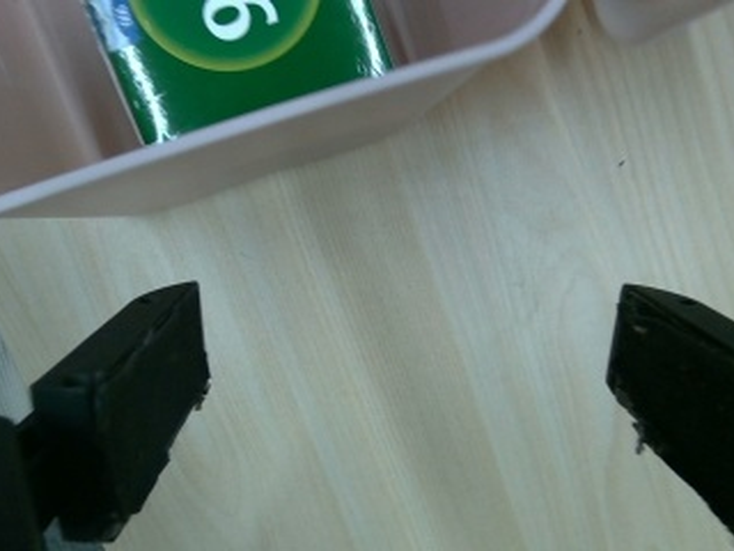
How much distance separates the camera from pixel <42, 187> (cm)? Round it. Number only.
10
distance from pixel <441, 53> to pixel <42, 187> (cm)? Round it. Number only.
18
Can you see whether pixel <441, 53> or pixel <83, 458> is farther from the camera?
pixel <441, 53>
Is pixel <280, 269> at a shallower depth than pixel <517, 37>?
No
